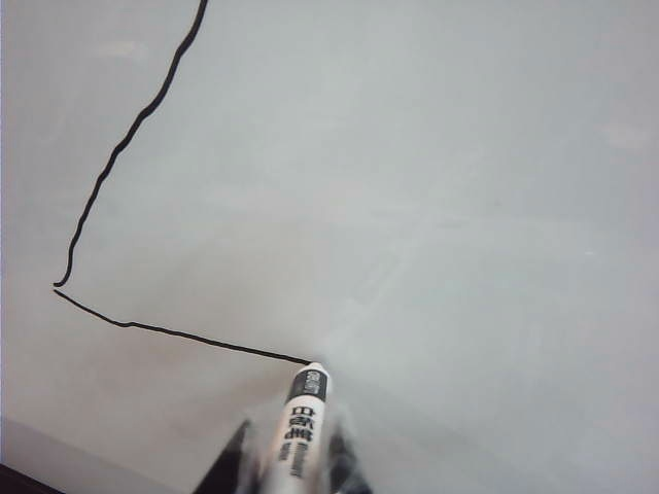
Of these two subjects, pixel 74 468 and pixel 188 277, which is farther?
pixel 74 468

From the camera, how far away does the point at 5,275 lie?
0.258 m

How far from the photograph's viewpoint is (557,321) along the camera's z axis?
0.504 feet

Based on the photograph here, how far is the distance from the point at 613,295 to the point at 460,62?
84mm

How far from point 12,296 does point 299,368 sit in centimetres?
17.7

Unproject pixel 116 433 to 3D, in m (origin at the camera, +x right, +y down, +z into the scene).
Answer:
(-0.135, 0.116, 0.290)

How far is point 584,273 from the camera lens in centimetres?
14.4

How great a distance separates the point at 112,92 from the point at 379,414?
167 millimetres

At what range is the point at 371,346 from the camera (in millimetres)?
186

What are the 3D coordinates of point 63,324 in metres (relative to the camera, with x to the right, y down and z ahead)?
(-0.149, 0.043, 0.258)

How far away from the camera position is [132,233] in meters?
0.207

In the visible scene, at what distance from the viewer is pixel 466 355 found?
17.1 cm

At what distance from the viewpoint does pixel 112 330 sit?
0.244 m

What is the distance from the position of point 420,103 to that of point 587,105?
0.044m

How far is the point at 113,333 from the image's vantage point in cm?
24.5

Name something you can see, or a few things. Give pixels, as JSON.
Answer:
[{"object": "slim white marker pen", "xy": [300, 430]}]

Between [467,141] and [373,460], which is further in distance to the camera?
[373,460]

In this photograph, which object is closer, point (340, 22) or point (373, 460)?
point (340, 22)
